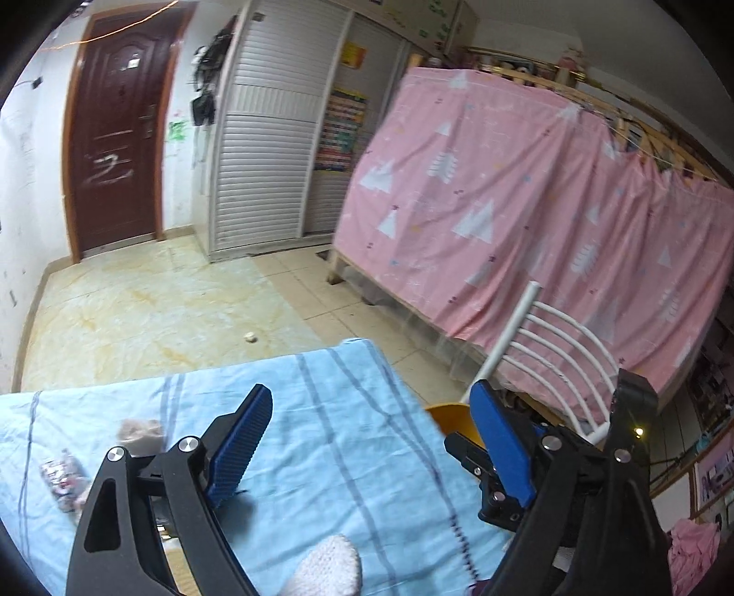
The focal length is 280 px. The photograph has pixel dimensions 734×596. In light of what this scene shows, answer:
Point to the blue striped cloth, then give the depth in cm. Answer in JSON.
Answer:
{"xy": [321, 436], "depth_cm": 25.5}

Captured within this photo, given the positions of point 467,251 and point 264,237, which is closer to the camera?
point 467,251

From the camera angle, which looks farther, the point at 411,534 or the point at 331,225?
the point at 331,225

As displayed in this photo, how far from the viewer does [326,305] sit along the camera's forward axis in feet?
5.623

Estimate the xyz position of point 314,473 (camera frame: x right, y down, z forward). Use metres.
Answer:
(-0.049, 0.146, 0.222)

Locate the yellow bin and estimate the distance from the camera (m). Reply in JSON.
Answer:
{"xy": [452, 417], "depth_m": 0.486}

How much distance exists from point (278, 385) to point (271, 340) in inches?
45.04

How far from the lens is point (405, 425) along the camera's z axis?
0.288 m

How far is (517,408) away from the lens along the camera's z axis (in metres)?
1.370

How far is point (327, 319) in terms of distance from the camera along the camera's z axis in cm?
160.9

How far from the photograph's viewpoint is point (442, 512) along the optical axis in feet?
0.693

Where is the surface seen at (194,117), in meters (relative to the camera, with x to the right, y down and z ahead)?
(-1.034, -1.159, 1.128)

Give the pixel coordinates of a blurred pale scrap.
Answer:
(138,431)

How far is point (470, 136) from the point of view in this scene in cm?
111.5

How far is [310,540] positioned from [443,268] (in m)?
1.276

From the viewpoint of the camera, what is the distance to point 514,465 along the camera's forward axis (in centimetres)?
7.0

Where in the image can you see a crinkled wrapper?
(62, 477)

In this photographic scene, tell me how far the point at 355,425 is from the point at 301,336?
1216 mm

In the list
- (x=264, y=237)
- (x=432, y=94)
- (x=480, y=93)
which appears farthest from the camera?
(x=264, y=237)

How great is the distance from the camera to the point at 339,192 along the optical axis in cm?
223.1

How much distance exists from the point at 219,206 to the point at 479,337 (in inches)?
67.98
